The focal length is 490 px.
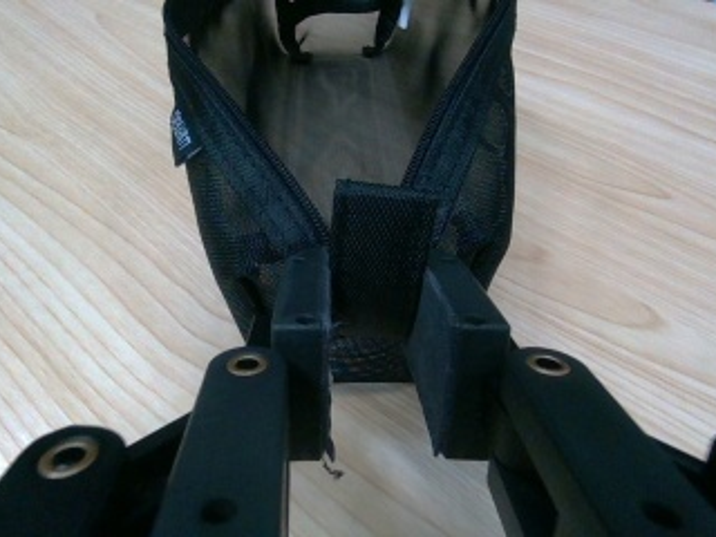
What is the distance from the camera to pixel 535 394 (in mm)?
68

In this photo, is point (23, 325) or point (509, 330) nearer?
point (509, 330)

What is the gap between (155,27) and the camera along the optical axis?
29.0 centimetres

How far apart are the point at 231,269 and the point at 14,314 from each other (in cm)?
10.9

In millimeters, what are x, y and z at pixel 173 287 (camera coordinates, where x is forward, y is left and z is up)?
(174, 68, -7)

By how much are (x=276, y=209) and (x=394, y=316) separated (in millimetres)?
33

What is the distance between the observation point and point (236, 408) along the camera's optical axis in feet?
0.206

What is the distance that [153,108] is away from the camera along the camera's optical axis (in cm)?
24.0

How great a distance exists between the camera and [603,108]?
0.246 metres

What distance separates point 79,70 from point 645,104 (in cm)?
29.9

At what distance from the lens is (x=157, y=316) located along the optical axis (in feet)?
0.545

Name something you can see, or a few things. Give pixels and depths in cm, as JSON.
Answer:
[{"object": "pouch", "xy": [229, 177], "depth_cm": 10.5}]

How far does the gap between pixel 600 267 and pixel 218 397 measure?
163mm

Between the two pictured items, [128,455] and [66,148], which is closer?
[128,455]

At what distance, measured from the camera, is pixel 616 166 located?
219mm

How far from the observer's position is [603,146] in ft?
0.747

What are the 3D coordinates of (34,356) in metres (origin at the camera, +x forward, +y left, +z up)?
(0.155, 0.109, -0.030)

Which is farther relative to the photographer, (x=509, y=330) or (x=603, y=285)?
(x=603, y=285)
